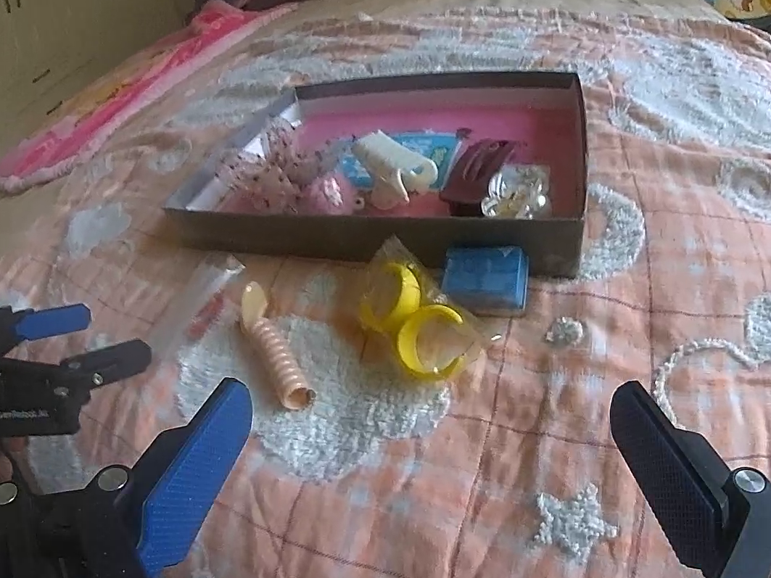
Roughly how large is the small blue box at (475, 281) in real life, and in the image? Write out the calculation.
Physical size: about 4.3 cm
Edge pixels: (442, 281), (527, 281)
Size in pixels = 527 - 442 = 85 px
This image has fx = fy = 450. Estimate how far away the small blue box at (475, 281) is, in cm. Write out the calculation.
Depth = focal length * physical size / size in pixels = 450 * 4.3 / 85 = 22.8 cm
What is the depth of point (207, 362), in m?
0.240
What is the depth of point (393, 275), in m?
0.229
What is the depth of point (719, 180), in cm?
27.7
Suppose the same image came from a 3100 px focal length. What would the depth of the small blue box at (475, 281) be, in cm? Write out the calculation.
Depth = focal length * physical size / size in pixels = 3100 * 4.3 / 85 = 156.8 cm
